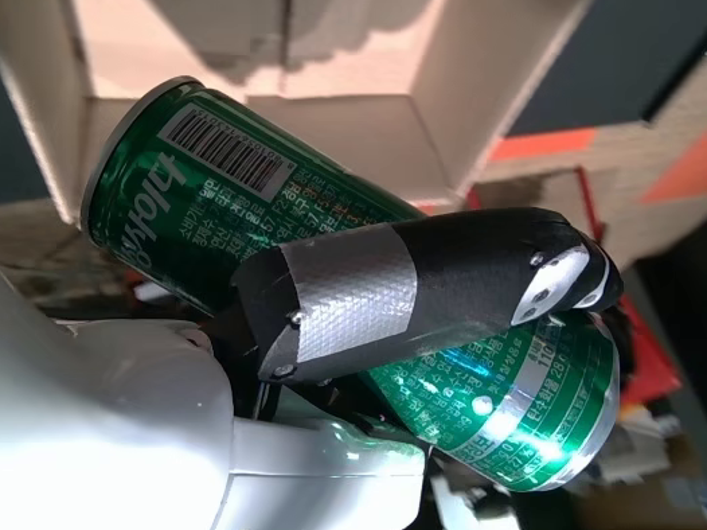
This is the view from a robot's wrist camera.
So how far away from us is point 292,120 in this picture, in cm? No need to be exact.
34cm

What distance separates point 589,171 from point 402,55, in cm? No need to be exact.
199cm

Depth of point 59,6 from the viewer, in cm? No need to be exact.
26cm

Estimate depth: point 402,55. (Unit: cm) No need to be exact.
34cm

